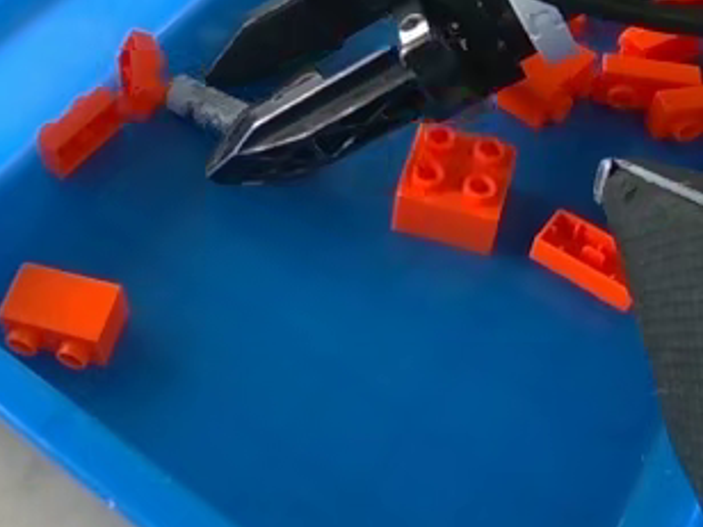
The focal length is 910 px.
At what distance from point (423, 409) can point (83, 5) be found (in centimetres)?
16.0

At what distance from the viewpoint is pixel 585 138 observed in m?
0.294

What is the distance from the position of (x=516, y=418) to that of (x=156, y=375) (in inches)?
3.63

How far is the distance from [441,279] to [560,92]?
74 mm

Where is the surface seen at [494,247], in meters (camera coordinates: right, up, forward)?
(0.040, 0.005, 0.271)

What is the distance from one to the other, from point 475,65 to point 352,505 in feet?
0.379

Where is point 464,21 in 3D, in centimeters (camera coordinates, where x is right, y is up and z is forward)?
(2.9, 6.3, 23.7)

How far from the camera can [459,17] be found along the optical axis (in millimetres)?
237

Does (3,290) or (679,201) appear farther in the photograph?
(3,290)

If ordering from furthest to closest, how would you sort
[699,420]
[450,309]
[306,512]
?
[450,309], [306,512], [699,420]

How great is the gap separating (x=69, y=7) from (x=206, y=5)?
0.224 feet

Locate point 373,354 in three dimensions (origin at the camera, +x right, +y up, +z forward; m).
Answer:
(0.005, -0.024, 0.249)

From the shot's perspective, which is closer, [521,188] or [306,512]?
[306,512]

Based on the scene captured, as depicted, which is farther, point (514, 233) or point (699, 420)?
point (514, 233)

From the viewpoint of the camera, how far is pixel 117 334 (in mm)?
242

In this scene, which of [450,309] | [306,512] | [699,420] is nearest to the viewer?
[699,420]

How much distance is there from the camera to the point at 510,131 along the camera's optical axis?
0.295 m

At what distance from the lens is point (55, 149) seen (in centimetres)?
26.7

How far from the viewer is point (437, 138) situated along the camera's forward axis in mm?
272

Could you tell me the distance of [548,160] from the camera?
0.289m

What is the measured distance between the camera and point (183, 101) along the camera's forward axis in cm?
28.7

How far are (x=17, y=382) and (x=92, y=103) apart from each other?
0.123 meters

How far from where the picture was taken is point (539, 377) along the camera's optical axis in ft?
0.817
